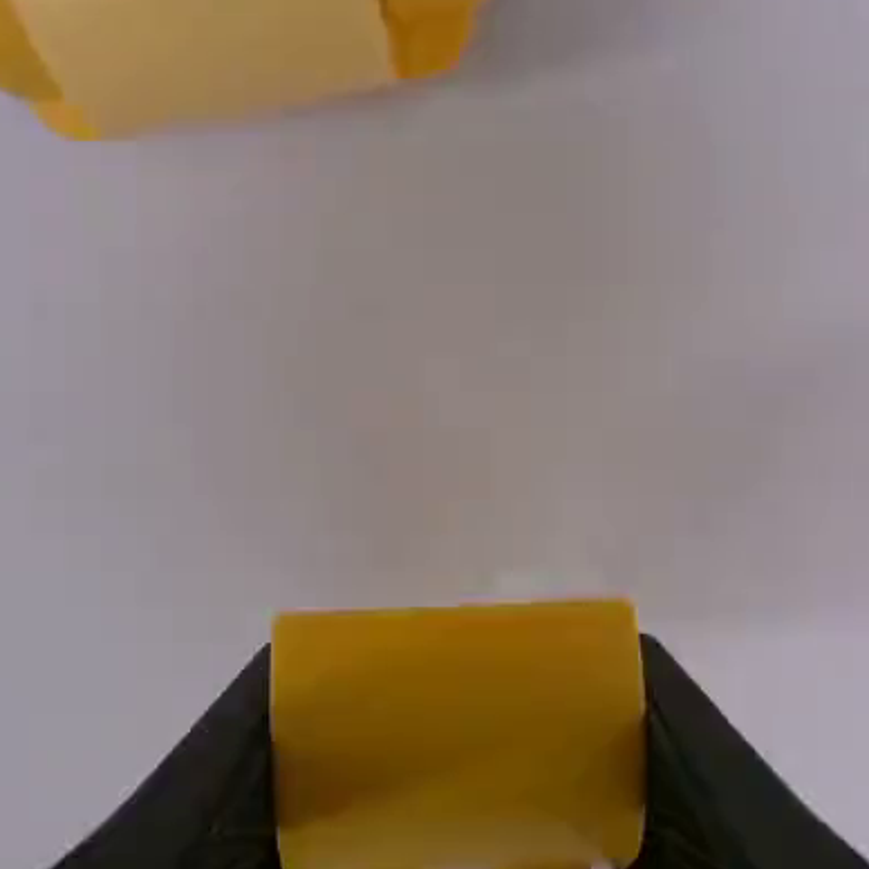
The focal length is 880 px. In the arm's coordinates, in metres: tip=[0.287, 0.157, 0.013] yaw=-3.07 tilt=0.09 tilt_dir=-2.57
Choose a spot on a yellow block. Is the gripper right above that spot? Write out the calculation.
Yellow block: pixel (460, 737)
Spot straight below the gripper: (468, 688)
Error right in the image ≈ -0.002 m
Error up in the image ≈ 0.011 m, ignoring height (the point only appears below the landing spot because of the viewpoint)
Image right, in the arm's axes = (cos(yaw), sin(yaw)) = (cos(-3.07), sin(-3.07)) = (-0.997, -0.072)
Image up, in the arm's axes = (-sin(yaw), cos(yaw)) = (0.072, -0.997)
Move = error right × image right + error up × image up = -0.002 × (-0.997, -0.072) + 0.011 × (0.072, -0.997) = (0.003, -0.011) m
Goal = tip + move = (0.287, 0.157) + (0.003, -0.011) = (0.290, 0.146) m
Distance to move = √(0.003² + (-0.011)²) = 0.011 m
Lined up (within 0.02 m)? 0.011 < 0.02, so yes
